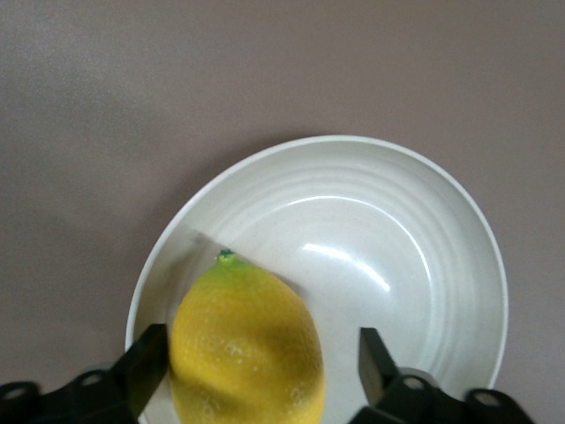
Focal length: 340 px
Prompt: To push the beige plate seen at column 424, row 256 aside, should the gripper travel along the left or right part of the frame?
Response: right

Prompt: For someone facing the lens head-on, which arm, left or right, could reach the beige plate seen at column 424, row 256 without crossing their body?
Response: left

